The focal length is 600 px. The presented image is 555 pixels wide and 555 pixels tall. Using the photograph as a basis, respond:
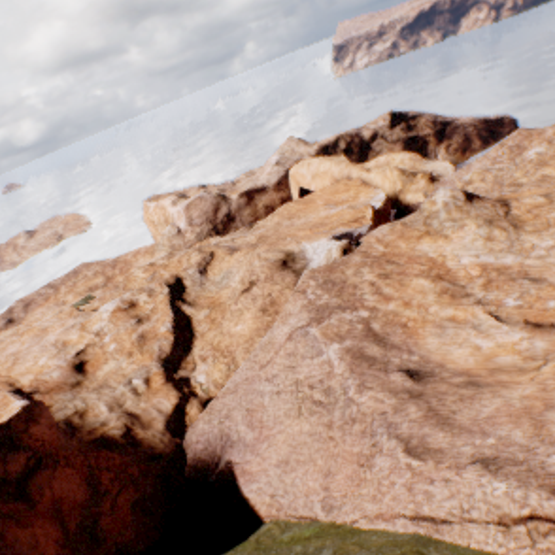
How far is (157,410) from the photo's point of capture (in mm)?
34111

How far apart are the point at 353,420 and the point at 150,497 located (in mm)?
9865

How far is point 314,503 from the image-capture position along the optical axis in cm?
2355

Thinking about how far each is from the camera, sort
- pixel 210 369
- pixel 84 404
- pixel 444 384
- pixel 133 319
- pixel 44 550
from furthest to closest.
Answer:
pixel 133 319
pixel 210 369
pixel 84 404
pixel 444 384
pixel 44 550

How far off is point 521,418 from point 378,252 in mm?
19911

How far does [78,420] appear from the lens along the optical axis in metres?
33.9

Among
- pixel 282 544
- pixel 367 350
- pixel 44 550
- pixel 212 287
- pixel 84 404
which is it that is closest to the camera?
pixel 44 550

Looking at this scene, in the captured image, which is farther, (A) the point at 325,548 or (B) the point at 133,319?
(B) the point at 133,319

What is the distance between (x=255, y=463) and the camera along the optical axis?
2738cm

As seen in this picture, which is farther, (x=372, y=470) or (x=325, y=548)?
(x=372, y=470)

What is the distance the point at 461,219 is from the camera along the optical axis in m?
40.3

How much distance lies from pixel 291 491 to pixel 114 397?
609 inches

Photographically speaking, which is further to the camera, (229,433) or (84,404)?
(84,404)

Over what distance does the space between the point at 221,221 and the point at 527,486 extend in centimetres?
5953

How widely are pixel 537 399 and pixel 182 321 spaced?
27349 millimetres

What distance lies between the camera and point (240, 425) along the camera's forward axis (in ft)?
98.9

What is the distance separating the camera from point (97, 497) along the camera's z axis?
2403 centimetres

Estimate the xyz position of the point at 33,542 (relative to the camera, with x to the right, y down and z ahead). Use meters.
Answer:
(-8.11, 8.80, 18.84)

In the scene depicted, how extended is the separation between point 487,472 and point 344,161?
182 feet

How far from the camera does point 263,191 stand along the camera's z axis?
76675mm

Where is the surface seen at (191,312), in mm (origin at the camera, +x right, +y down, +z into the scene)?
(-6742, 2809, 45539)

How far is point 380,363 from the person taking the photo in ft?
90.0

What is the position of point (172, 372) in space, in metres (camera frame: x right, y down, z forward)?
(-6.82, 6.19, 37.76)
